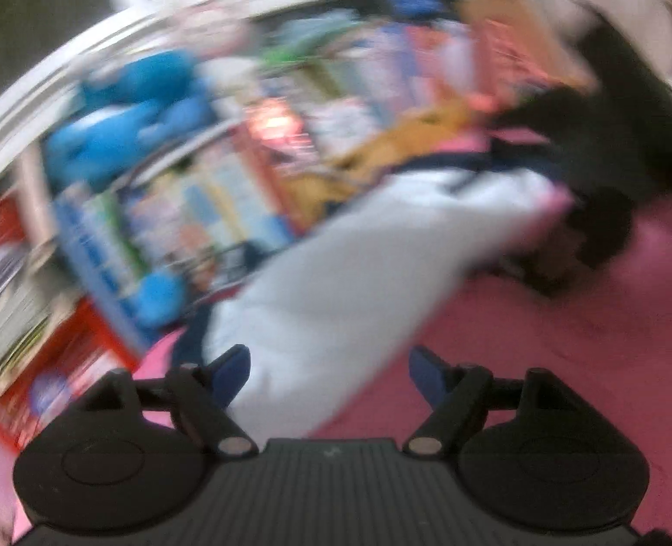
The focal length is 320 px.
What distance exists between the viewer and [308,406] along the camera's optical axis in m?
0.203

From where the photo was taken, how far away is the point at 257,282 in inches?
13.17

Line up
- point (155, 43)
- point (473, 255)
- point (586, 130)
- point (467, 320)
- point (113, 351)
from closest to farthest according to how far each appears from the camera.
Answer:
point (586, 130)
point (467, 320)
point (473, 255)
point (113, 351)
point (155, 43)

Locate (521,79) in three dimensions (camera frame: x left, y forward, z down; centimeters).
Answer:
(-37.4, 48.1, -38.8)

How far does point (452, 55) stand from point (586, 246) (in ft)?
2.184

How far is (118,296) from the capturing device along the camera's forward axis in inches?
15.80

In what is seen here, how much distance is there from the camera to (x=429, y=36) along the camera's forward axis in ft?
1.930

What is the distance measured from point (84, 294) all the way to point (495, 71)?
0.815m

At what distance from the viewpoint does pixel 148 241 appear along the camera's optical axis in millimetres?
437

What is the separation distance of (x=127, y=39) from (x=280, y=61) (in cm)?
34.4

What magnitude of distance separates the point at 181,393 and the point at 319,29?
710 millimetres

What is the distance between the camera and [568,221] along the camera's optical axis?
0.484 feet

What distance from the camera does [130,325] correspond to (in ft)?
1.360

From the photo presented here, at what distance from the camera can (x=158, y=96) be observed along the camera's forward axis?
0.408m

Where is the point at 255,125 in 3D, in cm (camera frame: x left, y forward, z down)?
(13.8, 50.4, -25.4)

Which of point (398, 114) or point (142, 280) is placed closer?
point (142, 280)

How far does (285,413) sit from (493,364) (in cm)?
13.9

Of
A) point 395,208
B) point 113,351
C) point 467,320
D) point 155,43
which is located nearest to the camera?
point 467,320

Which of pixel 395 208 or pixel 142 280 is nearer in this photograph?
pixel 395 208

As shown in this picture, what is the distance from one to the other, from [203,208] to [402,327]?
0.402 m

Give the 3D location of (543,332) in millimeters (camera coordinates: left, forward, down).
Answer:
(-129, 167, 37)

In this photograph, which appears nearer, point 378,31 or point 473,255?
point 473,255

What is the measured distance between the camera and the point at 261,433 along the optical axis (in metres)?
0.198
